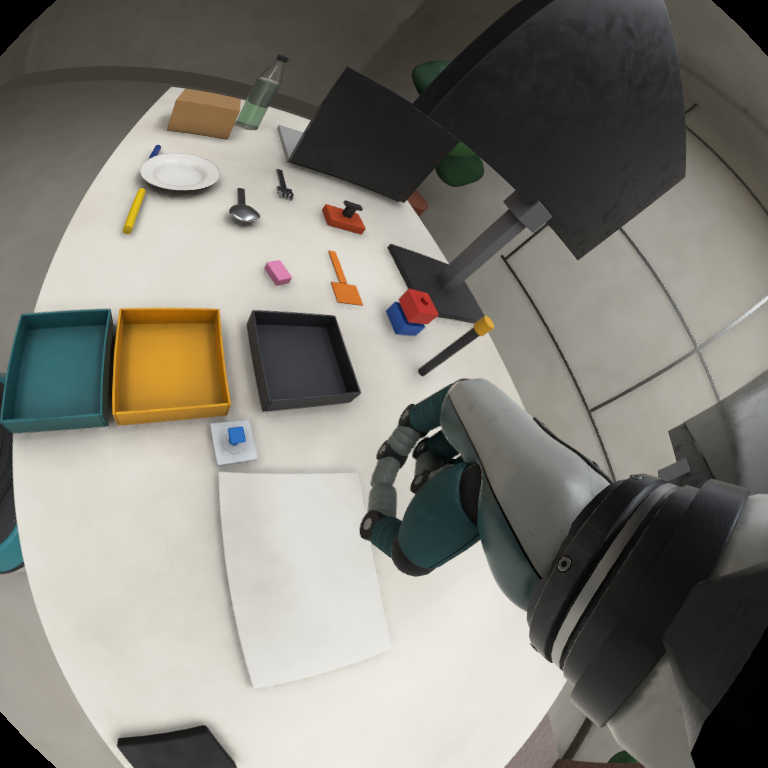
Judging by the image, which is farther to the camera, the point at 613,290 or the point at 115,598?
the point at 613,290

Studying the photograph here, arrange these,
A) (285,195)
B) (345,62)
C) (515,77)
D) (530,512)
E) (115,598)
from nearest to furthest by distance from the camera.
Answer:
(530,512) < (115,598) < (515,77) < (285,195) < (345,62)

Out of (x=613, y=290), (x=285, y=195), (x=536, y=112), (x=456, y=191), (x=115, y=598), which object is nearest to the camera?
(x=115, y=598)

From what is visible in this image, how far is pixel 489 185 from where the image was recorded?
7.105ft

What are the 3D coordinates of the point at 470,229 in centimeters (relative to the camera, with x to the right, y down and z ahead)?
(76.6, -136.8, 238.1)

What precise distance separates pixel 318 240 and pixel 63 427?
503 millimetres

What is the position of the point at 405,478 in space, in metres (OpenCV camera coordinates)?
(0.028, 0.125, 0.389)

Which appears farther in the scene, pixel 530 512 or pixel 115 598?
pixel 115 598

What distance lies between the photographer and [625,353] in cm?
154.6

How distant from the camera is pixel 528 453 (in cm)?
8.0

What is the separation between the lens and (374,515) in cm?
14.6

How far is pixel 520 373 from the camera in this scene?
2.169m

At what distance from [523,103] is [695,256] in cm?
198.6

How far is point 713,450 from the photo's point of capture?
26.1cm

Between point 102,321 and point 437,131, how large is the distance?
34.12 inches

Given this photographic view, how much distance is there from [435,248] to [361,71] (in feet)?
18.885

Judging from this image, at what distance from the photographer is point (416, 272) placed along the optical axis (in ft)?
2.128

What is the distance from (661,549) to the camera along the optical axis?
3.4 centimetres

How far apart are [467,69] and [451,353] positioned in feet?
1.340

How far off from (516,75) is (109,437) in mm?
614

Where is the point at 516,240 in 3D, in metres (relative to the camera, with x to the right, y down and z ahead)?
(1.052, -1.139, 2.073)

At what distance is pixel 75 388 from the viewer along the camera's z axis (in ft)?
0.618

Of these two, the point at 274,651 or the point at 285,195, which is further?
the point at 285,195
